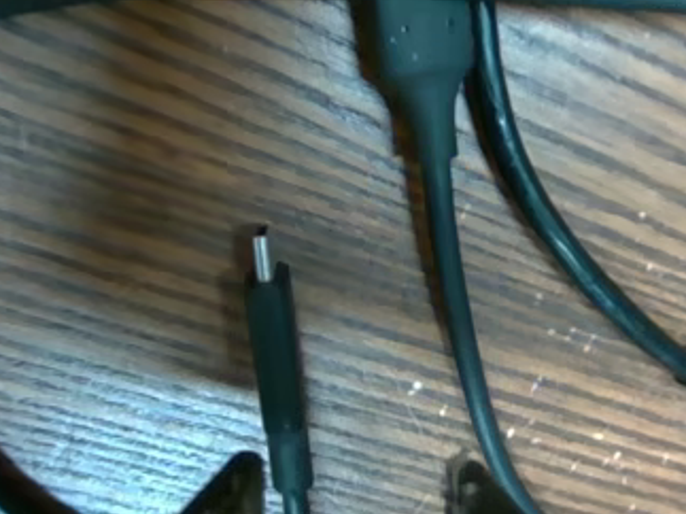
range to pixel x=147, y=438 (cm)	11.1
pixel x=192, y=107 distance from lens (cm)	9.7
pixel x=321, y=474 camera range (cm)	11.8
camera-to-pixel x=143, y=243 distance (cm)	10.2
sensor-to-pixel x=283, y=357 distance (cm)	10.5
measured distance pixel x=217, y=94 to pixel x=283, y=357 (cm)	4.0
distance between pixel x=143, y=96 and pixel x=147, y=438 (cm)	5.3
